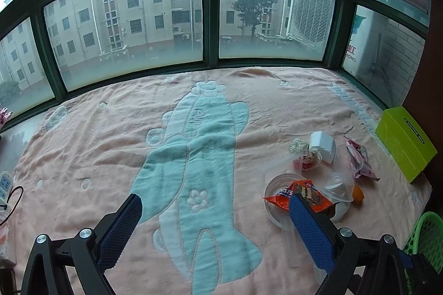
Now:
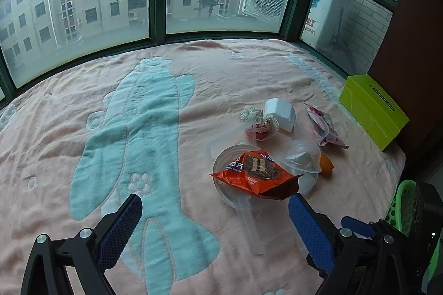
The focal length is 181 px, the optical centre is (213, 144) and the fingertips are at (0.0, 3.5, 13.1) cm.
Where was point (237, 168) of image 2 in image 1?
[287, 194]
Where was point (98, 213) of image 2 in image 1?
[156, 220]
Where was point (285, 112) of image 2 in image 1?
[327, 145]
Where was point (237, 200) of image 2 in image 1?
[283, 220]
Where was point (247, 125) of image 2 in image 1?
[295, 156]
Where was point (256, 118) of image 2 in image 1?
[303, 151]
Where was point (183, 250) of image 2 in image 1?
[230, 258]
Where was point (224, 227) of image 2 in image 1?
[268, 242]
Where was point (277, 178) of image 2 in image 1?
[320, 205]
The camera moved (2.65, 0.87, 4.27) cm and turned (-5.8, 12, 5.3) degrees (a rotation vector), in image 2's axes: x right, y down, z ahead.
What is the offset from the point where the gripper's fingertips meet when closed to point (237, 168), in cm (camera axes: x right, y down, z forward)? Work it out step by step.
In image 1: (287, 194)
Lens distortion: too large to triangulate
Estimated depth ≈ 19.7 cm
Right of the camera = (x − centre x) × depth / focal length = (237 − 213) × 19.7 / 181 = 2.6 cm
Down from the camera = (y − centre y) × depth / focal length = (168 − 144) × 19.7 / 181 = 2.6 cm
Offset = (right, down, depth) − fingertips = (2.6, 2.6, 19.7) − (0.0, 3.5, 13.1) = (2.6, -0.9, 6.6) cm
If I closed now, would that point be between the fingertips? no
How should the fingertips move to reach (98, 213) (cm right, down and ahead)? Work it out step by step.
In image 1: (156, 220)
Lens distortion: too large to triangulate
Estimated depth ≈ 19.3 cm
Right of the camera ≈ -15.3 cm
Down from the camera ≈ 9.2 cm
Offset = (right, down, depth) − fingertips = (-15.3, 9.2, 19.3) − (0.0, 3.5, 13.1) = (-15.3, 5.7, 6.2) cm
If I closed now, would that point be between the fingertips? no
